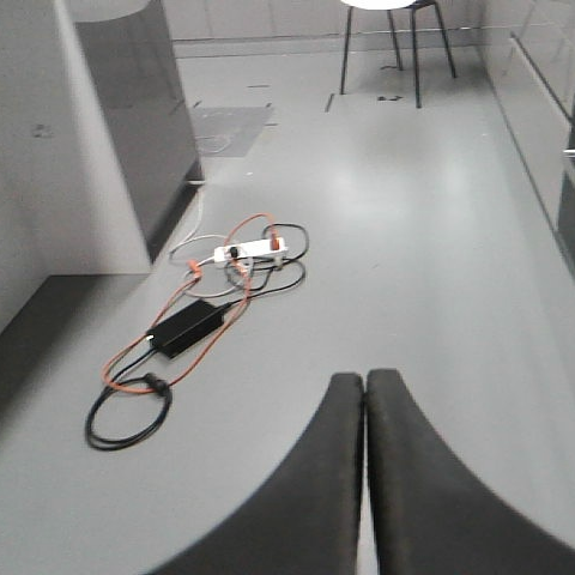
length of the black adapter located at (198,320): 0.2 metres.
